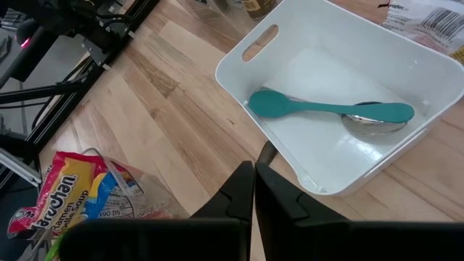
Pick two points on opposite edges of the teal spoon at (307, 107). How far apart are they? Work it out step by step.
True span ≈ 17.8 cm
Edge pixels: (248, 101), (411, 118)
Span in the image = sqrt((411 - 248)^2 + (118 - 101)^2) = 164 px
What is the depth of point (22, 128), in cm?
74.1
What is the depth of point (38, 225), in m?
0.263
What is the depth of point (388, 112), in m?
0.220
